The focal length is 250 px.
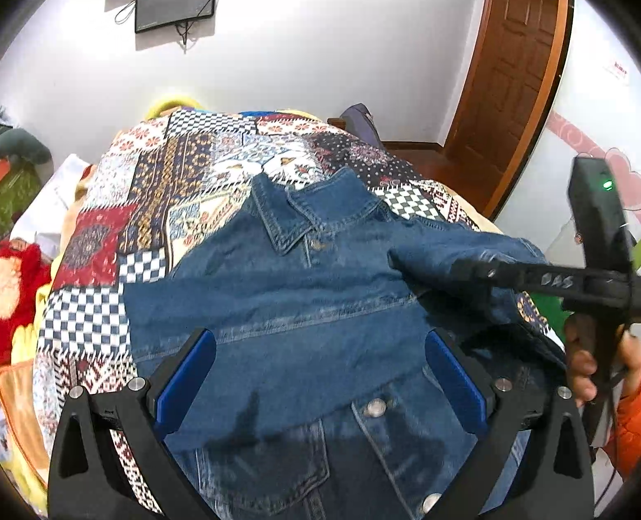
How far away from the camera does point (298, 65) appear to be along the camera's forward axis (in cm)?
110.6

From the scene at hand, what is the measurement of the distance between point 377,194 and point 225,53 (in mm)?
1200

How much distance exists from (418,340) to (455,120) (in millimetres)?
2217

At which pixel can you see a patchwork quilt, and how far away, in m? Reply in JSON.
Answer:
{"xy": [188, 179], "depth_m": 0.397}

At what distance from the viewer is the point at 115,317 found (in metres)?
0.26

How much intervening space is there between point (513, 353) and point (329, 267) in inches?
9.59

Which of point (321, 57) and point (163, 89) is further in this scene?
point (321, 57)

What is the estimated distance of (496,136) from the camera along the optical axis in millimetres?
1372

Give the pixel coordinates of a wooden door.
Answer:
[516,84]

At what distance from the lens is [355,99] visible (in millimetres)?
1413

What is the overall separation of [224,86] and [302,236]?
1260mm

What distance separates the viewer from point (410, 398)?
0.627ft

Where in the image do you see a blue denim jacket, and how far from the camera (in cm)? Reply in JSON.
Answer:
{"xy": [303, 306], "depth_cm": 26.4}

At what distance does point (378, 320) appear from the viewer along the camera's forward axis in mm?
261

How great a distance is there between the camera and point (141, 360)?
20.4 cm

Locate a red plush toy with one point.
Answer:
(11, 282)

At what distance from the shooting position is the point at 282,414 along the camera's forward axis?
19.1 cm

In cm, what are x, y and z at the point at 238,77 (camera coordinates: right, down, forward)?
(-43.7, -97.7, 103.3)

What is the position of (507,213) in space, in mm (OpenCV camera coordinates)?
(1008, -252, 1073)

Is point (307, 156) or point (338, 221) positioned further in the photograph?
point (307, 156)

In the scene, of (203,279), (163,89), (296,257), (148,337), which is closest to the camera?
(148,337)

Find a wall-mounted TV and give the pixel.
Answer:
(175,10)
